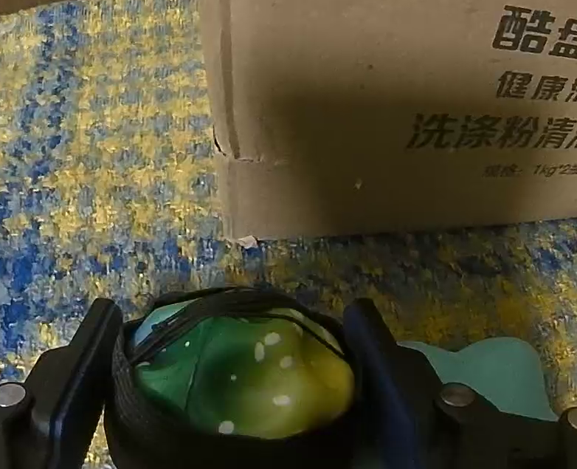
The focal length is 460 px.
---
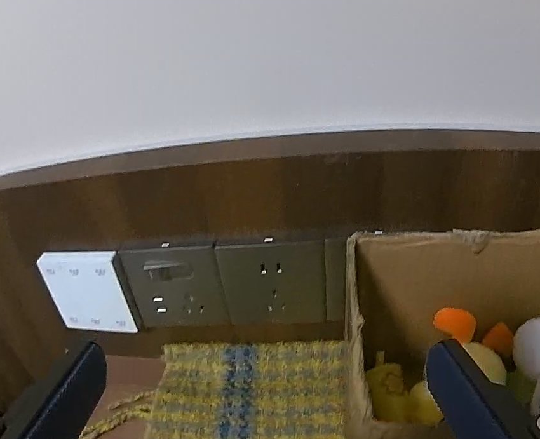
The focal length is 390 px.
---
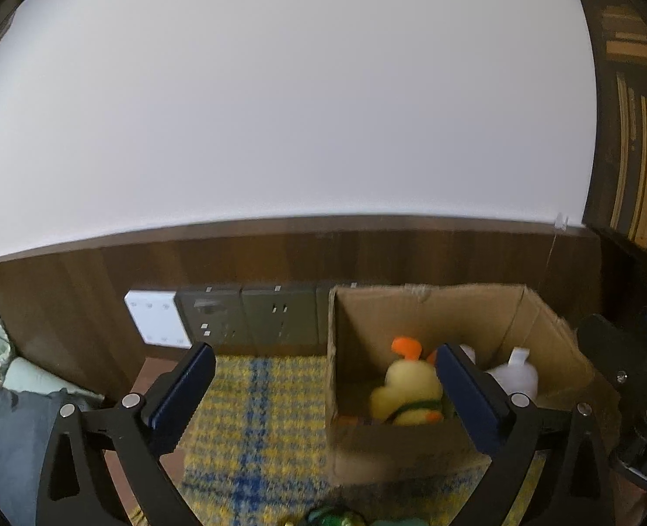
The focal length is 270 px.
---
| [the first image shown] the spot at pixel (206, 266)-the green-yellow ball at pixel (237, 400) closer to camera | the green-yellow ball at pixel (237, 400) |
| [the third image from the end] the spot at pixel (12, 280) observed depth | 143 millimeters |
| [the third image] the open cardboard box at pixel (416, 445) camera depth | 141 millimeters |
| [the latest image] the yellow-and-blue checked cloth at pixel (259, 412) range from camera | 285 millimeters |
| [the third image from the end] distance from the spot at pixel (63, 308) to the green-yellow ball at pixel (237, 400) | 90 millimeters |
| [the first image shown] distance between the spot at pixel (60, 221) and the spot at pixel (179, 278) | 56 millimeters |
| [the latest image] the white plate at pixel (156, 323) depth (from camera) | 306 millimeters |
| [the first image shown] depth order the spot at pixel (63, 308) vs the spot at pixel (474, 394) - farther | the spot at pixel (63, 308) |
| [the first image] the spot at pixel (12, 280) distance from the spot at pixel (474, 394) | 151 millimeters |
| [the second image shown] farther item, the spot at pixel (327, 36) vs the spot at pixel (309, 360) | the spot at pixel (309, 360) |
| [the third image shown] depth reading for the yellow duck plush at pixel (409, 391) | 246 millimeters |
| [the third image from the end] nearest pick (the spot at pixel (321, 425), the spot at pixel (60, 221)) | the spot at pixel (321, 425) |
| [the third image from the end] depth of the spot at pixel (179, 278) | 149 millimeters |
